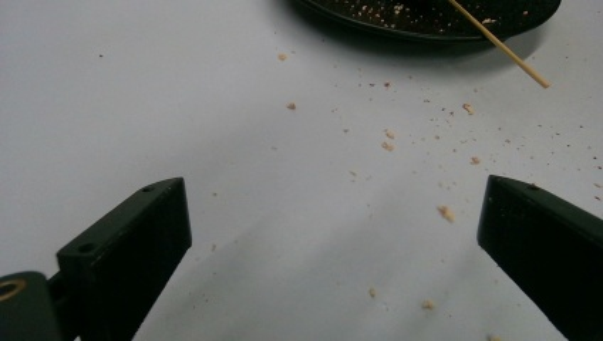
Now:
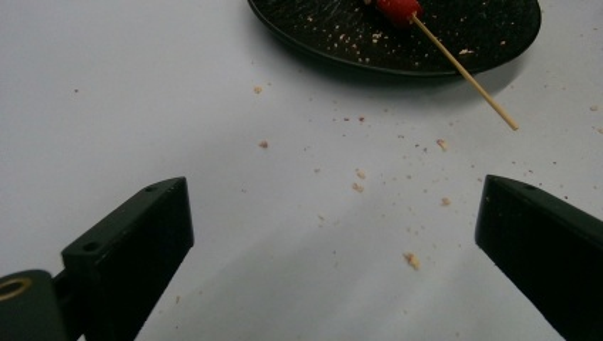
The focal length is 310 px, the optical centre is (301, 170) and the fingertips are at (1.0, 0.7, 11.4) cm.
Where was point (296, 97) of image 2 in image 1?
[320, 64]
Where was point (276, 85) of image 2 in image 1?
[300, 53]
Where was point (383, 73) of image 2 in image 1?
[409, 37]
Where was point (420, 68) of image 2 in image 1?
[445, 34]
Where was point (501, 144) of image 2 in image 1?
[526, 109]
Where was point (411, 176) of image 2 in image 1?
[440, 137]
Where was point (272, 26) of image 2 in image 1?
out of view
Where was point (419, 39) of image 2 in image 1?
[440, 11]
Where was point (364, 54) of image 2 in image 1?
[389, 21]
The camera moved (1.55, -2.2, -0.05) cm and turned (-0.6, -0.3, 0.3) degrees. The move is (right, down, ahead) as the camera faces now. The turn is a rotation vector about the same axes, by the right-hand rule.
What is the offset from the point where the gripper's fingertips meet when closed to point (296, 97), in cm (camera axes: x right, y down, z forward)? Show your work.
Same point in image 1: (320, 64)
Lens distortion: small
With the camera's turn undone = (320, 64) rotated by (0.6, 0.3, -0.3) degrees = (321, 60)
Parallax in y = 60 - 97 = -37 px
Pixels from centre = 60 - 170 = -110 px
Depth = (focal length * move down - pixels from centre * move ahead) / parallax = (310 * (-2.2) - (-110) * (-0.05)) / (-37) = (-682 - 5.5) / (-37) = -687.5 / (-37) = 18.6 cm
Right of the camera = (x - centre x) * depth / focal length = (296 - 301) * 18.6 / 310 = -0.3 cm
Down from the camera = (y - centre y) * depth / focal length = (97 - 170) * 18.6 / 310 = -4.4 cm
Offset = (right, down, depth) - fingertips = (-0.3, -4.4, 18.6) - (1.0, 0.7, 11.4) = (-1.3, -5.1, 7.2) cm
Between the fingers? no
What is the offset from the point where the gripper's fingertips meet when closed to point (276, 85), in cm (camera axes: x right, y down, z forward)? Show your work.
Same point in image 1: (300, 53)
Lens distortion: small
With the camera's turn undone = (300, 53) rotated by (0.6, 0.3, -0.3) degrees = (301, 49)
Parallax in y = 49 - 85 = -36 px
Pixels from centre = 49 - 170 = -121 px
Depth = (focal length * move down - pixels from centre * move ahead) / parallax = (310 * (-2.2) - (-121) * (-0.05)) / (-36) = (-682 - 6.05) / (-36) = -688.05 / (-36) = 19.1 cm
Right of the camera = (x - centre x) * depth / focal length = (276 - 301) * 19.1 / 310 = -1.5 cm
Down from the camera = (y - centre y) * depth / focal length = (85 - 170) * 19.1 / 310 = -5.2 cm
Offset = (right, down, depth) - fingertips = (-1.5, -5.2, 19.1) - (1.0, 0.7, 11.4) = (-2.5, -5.9, 7.7) cm
Between the fingers? no
